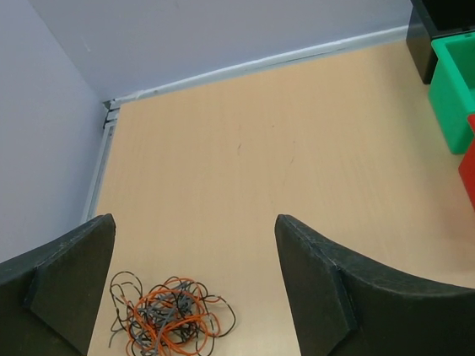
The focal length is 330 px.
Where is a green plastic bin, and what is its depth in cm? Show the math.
Pixel: (451, 94)
Edge pixels: (451, 36), (451, 152)
Apparent span = 152 - 36 = 116 px
True span ≈ 12.9 cm
Depth = focal length × true span / apparent span = 330 × 12.9 / 116 = 36.7 cm
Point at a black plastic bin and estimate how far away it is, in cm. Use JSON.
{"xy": [444, 2], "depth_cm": 44.0}
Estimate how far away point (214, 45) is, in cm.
55.9
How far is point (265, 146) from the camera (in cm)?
45.9
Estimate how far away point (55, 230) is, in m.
0.472
